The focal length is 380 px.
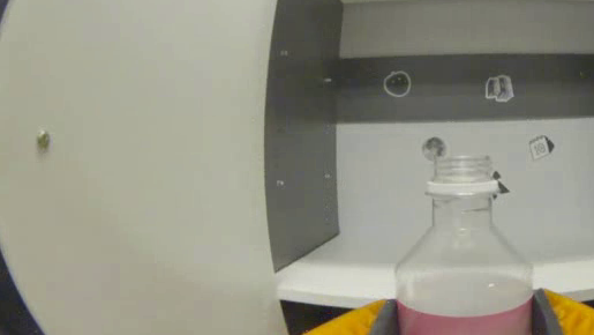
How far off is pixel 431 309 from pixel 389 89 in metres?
0.53

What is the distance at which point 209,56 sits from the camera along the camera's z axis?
0.908ft

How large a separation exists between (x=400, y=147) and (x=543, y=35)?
1.120ft

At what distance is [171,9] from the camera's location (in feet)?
0.74

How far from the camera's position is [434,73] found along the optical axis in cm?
56.9

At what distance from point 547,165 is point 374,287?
0.39 m

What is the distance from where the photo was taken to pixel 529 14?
49.0 centimetres

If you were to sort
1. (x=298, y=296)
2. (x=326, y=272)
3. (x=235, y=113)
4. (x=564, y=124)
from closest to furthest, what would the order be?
(x=235, y=113), (x=298, y=296), (x=326, y=272), (x=564, y=124)

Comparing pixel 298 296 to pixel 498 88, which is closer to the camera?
pixel 298 296

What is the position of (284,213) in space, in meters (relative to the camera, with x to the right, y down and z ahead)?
(-0.017, 0.060, 0.433)

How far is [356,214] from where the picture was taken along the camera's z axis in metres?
0.64

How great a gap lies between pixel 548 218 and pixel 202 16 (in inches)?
23.73

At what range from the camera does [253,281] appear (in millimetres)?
339

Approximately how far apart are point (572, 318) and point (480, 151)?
501 millimetres

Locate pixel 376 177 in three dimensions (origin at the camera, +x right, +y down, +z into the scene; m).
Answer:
(0.135, 0.019, 0.623)

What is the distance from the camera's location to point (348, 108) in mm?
631

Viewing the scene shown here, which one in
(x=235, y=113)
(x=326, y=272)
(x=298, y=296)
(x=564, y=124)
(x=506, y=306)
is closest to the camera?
(x=506, y=306)

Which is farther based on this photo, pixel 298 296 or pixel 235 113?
pixel 298 296

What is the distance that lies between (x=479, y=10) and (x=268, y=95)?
0.43 meters

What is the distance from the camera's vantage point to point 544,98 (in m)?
0.50

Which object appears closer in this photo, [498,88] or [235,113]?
[235,113]

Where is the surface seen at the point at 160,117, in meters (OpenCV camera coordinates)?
(-0.095, -0.032, 0.237)

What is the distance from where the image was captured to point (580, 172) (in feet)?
1.58
